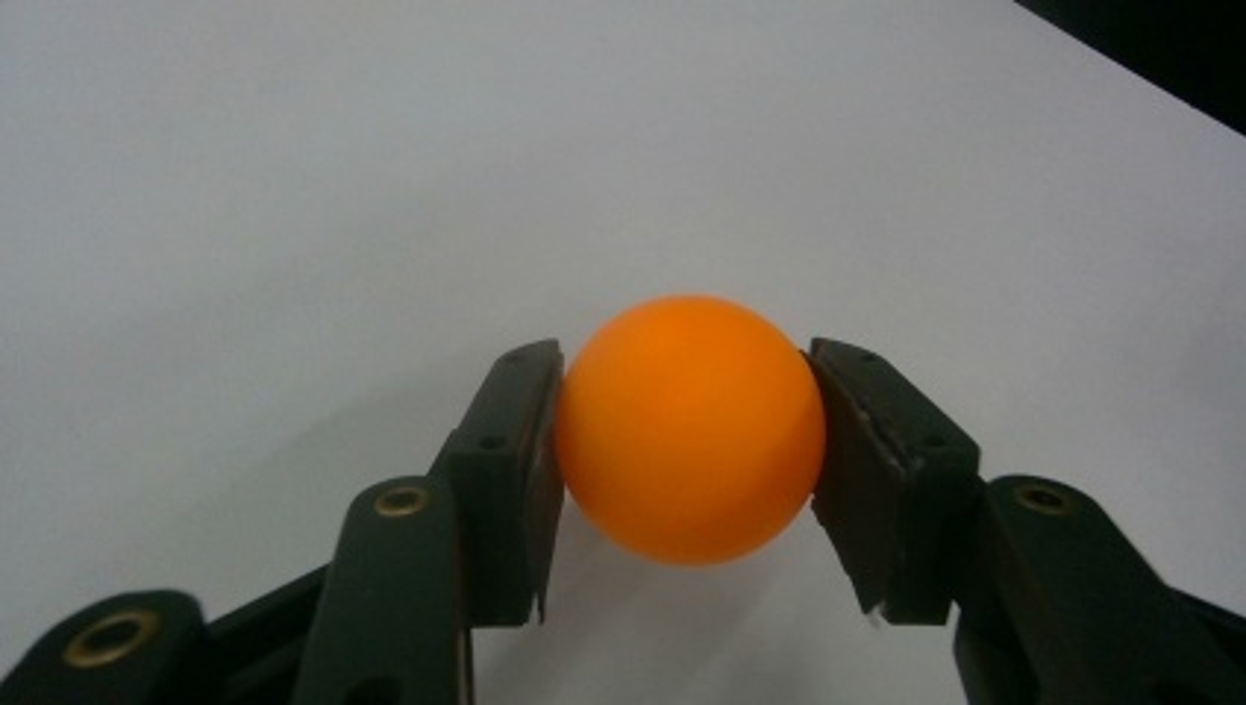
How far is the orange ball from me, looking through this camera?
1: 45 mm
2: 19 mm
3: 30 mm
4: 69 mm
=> 4
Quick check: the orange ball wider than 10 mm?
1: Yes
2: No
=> 1
